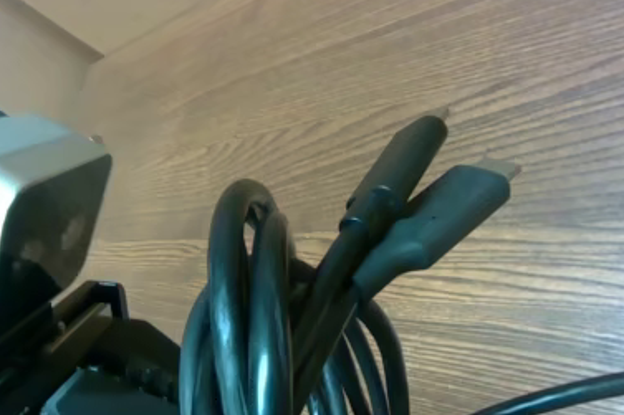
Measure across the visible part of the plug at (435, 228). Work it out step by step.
Real size ~ 1.1 cm
Edges: (413, 201), (451, 247)
Apparent size = sqrt((451 - 413)**2 + (247 - 201)**2) = 60 px
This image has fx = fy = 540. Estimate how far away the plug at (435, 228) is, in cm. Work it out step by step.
Distance from the camera = focal length * real size / apparent size = 540 * 1.1 / 60 = 9.9 cm
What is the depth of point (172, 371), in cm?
15.0
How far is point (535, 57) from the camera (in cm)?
39.7
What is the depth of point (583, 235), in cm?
33.9
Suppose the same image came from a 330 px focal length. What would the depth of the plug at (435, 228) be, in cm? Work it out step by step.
Distance from the camera = focal length * real size / apparent size = 330 * 1.1 / 60 = 6.1 cm
